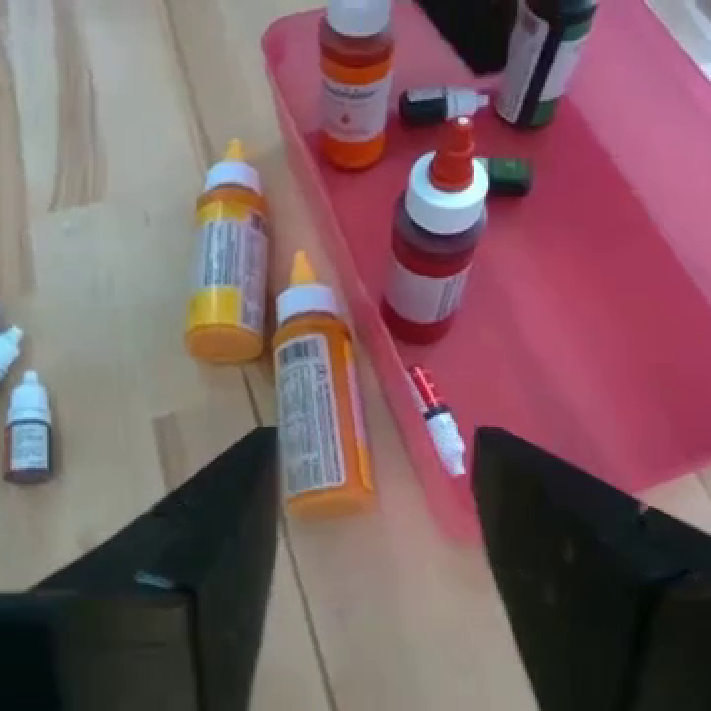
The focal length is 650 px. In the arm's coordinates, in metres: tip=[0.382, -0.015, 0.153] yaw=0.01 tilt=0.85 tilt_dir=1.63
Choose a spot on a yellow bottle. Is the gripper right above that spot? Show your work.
Yellow bottle: pixel (328, 490)
Where the gripper would land: (378, 597)
Gap right in the picture ≈ -0.018 m
Gap up in the picture ≈ 0.032 m
Picture right, in the arm's axes = (cos(yaw), sin(yaw)) = (cos(0.01), sin(0.01)) = (1.000, 0.010)
Picture up, in the arm's axes = (-sin(yaw), cos(yaw)) = (-0.010, 1.000)
Move = gap right · picture right + gap up · picture up = -0.018 · (1.000, 0.010) + 0.032 · (-0.010, 1.000) = (-0.018, 0.032) m
Target = tip + move = (0.382, -0.015) + (-0.018, 0.032) = (0.364, 0.017) m
Distance to move = √((-0.018)² + 0.032²) = 0.037 m
Lined up (within 0.02 m)? 0.037 ≥ 0.02, so no
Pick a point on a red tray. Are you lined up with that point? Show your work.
Red tray: pixel (680, 326)
Where the gripper would land: (378, 597)
Gap right in the picture ≈ 0.147 m
Gap up in the picture ≈ 0.121 m
Picture right, in the arm's axes = (cos(yaw), sin(yaw)) = (cos(0.01), sin(0.01)) = (1.000, 0.010)
Picture up, in the arm's axes = (-sin(yaw), cos(yaw)) = (-0.010, 1.000)
Move = gap right · picture right + gap up · picture up = 0.147 · (1.000, 0.010) + 0.121 · (-0.010, 1.000) = (0.146, 0.122) m
Target = tip + move = (0.382, -0.015) + (0.146, 0.122) = (0.528, 0.107) m
Distance to move = √(0.146² + 0.122²) = 0.190 m
Lined up (within 0.02 m)? 0.190 ≥ 0.02, so no
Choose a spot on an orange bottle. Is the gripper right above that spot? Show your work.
Orange bottle: pixel (356, 38)
Where the gripper would land: (378, 597)
Gap right in the picture ≈ -0.004 m
Gap up in the picture ≈ 0.214 m
Picture right, in the arm's axes = (cos(yaw), sin(yaw)) = (cos(0.01), sin(0.01)) = (1.000, 0.010)
Picture up, in the arm's axes = (-sin(yaw), cos(yaw)) = (-0.010, 1.000)
Move = gap right · picture right + gap up · picture up = -0.004 · (1.000, 0.010) + 0.214 · (-0.010, 1.000) = (-0.006, 0.214) m
Target = tip + move = (0.382, -0.015) + (-0.006, 0.214) = (0.376, 0.199) m
Distance to move = √((-0.006)² + 0.214²) = 0.214 m
Lined up (within 0.02 m)? 0.214 ≥ 0.02, so no
